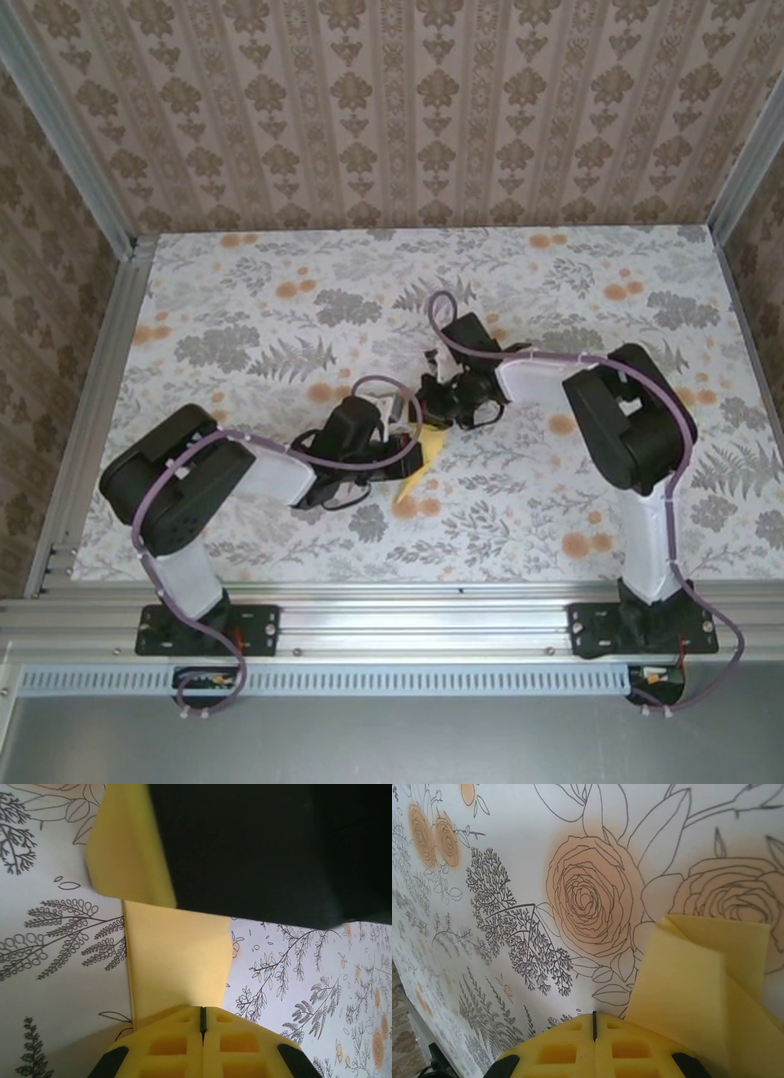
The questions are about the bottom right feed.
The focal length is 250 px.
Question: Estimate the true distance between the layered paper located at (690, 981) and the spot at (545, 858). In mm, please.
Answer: 61 mm

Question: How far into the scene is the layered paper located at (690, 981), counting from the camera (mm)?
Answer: 61 mm

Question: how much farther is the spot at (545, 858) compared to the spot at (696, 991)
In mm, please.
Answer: 26 mm

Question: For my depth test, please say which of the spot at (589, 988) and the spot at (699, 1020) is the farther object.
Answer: the spot at (589, 988)

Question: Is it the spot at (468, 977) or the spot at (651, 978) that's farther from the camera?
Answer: the spot at (468, 977)

